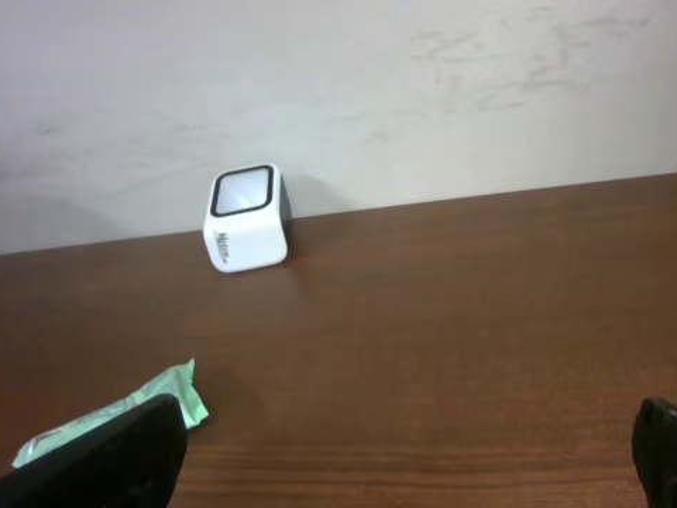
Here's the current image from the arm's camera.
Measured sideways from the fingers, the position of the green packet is seventeen centimetres left.
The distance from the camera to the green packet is thirty-three centimetres.
